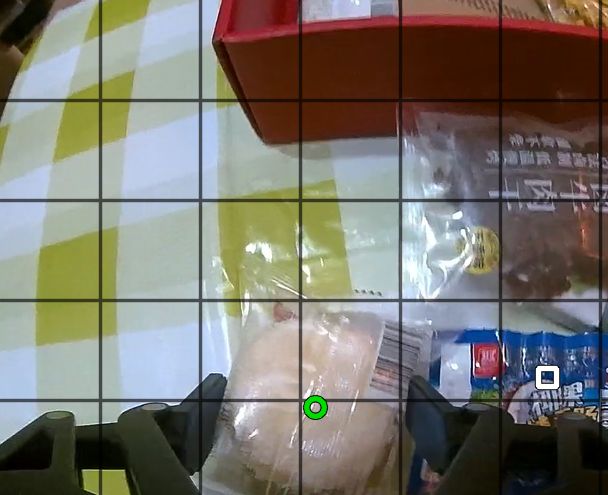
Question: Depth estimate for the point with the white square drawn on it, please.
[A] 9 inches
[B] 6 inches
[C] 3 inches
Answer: [B]

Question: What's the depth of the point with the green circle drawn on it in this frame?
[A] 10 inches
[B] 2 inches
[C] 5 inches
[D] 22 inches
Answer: [C]

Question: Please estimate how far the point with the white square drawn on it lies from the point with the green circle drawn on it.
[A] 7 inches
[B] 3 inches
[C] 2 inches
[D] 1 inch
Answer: [B]

